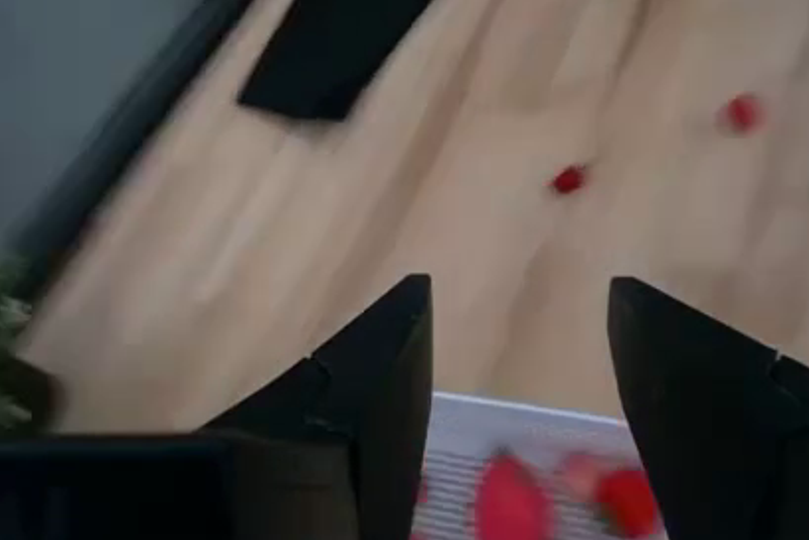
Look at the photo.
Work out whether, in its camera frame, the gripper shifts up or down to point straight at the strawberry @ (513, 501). down
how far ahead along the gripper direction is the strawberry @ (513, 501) 7.5 inches
